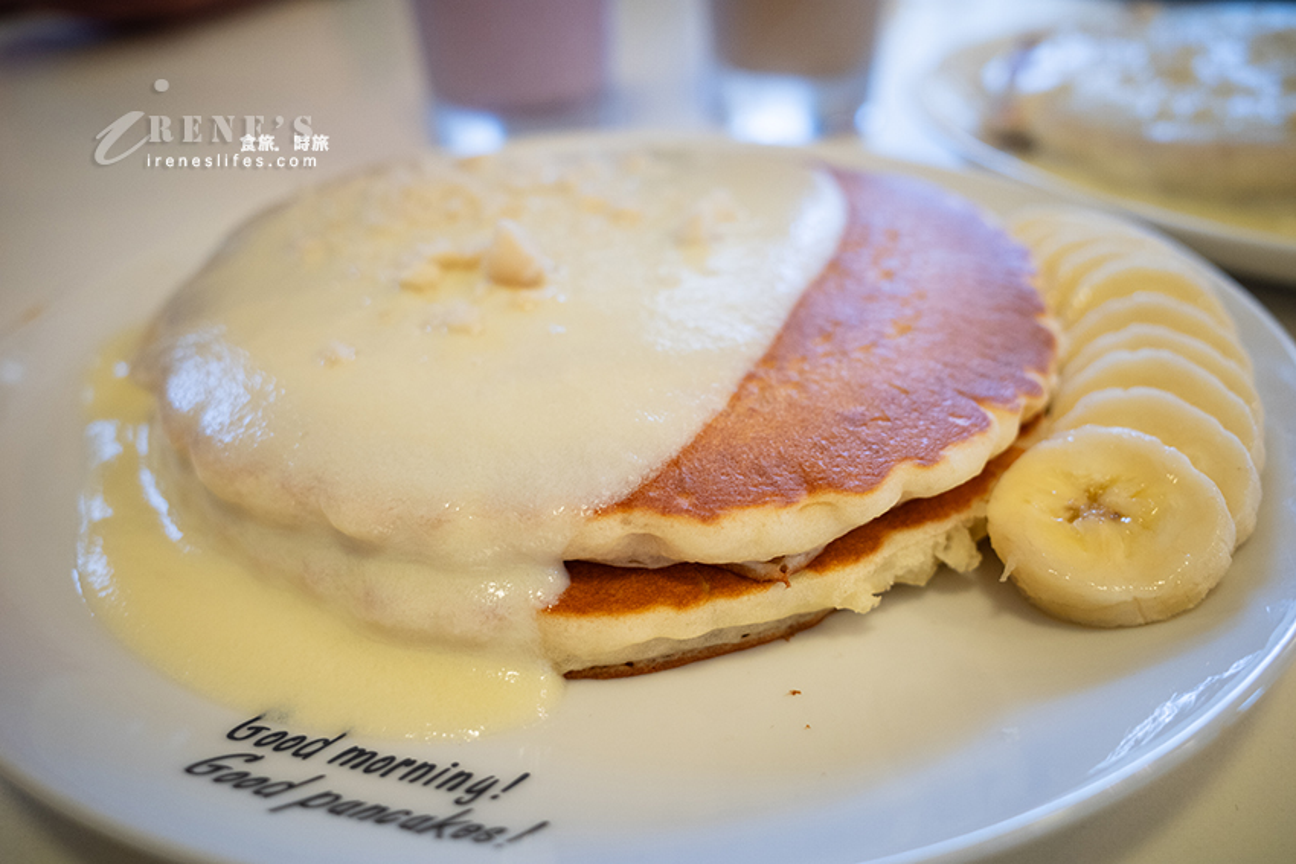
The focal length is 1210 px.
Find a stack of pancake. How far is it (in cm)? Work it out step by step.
Position in the image: (708, 511)
Edges: (159, 473), (1043, 404)
Apparent size = sqrt((1043 - 159)^2 + (473 - 404)^2) = 887 px
True size: about 12.6 cm
Depth = focal length * true size / apparent size = 1210 * 12.6 / 887 = 17.2 cm
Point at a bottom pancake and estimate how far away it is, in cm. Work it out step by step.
Position in the image: (750, 607)
Edges: (545, 648), (984, 524)
Apparent size = sqrt((984 - 545)^2 + (648 - 524)^2) = 456 px
True size: about 6.2 cm
Depth = focal length * true size / apparent size = 1210 * 6.2 / 456 = 16.5 cm
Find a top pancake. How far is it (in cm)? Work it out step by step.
Position in the image: (494, 404)
Edges: (159, 419), (1043, 320)
Apparent size = sqrt((1043 - 159)^2 + (419 - 320)^2) = 890 px
True size: about 13.2 cm
Depth = focal length * true size / apparent size = 1210 * 13.2 / 890 = 17.9 cm
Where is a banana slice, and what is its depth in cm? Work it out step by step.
Position in the image: (1109, 528)
Edges: (990, 506), (1231, 552)
Apparent size = sqrt((1231 - 990)^2 + (552 - 506)^2) = 245 px
True size: about 3.3 cm
Depth = focal length * true size / apparent size = 1210 * 3.3 / 245 = 16.3 cm
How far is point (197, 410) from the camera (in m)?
0.179
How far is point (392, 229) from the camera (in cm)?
21.4
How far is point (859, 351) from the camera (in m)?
0.186
